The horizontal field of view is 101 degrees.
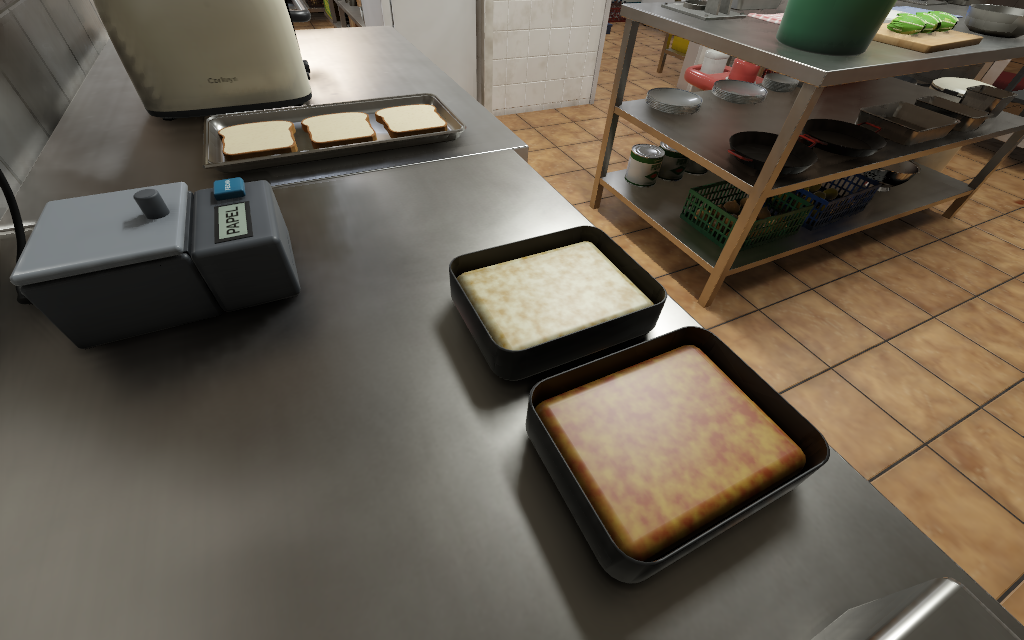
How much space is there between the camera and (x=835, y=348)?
5.334 feet

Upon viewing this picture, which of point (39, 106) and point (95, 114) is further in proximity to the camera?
point (95, 114)

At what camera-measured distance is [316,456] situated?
309mm

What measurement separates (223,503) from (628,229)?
6.864ft

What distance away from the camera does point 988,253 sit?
213.9 centimetres

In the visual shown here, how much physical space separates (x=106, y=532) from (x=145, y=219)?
25.0 cm

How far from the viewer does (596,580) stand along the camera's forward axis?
26.2 centimetres

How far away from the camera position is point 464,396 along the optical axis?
35.1 cm

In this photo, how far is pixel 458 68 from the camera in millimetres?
2878

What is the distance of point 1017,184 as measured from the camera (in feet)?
8.91

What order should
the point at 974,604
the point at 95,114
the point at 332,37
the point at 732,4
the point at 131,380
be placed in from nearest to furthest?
the point at 974,604 < the point at 131,380 < the point at 95,114 < the point at 332,37 < the point at 732,4

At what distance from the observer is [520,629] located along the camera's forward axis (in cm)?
24.2

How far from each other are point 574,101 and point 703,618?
3613mm

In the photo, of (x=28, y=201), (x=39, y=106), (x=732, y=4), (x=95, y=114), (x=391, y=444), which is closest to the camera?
(x=391, y=444)

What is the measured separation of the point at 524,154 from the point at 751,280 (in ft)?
5.14

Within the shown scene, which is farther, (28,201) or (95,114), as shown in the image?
(95,114)

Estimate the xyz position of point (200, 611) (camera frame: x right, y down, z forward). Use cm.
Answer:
(-17.6, 16.5, 24.1)

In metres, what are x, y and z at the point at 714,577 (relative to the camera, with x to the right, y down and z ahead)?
(0.126, 0.161, 0.266)

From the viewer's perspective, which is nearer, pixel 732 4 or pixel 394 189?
pixel 394 189

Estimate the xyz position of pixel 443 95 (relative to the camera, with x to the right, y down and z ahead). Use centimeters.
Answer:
(-14.1, -46.2, 87.6)

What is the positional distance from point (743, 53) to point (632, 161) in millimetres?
758

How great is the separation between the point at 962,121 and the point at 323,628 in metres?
2.79

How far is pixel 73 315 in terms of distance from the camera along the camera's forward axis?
34.3 cm
